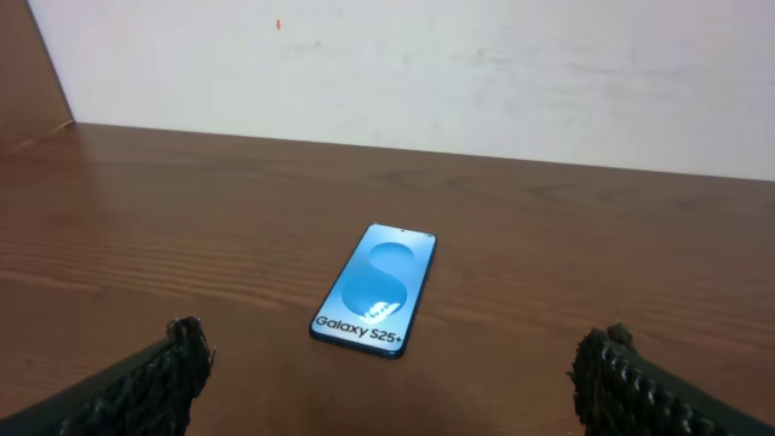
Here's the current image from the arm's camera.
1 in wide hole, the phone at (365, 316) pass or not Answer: No.
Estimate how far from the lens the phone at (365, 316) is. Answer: 309 mm.
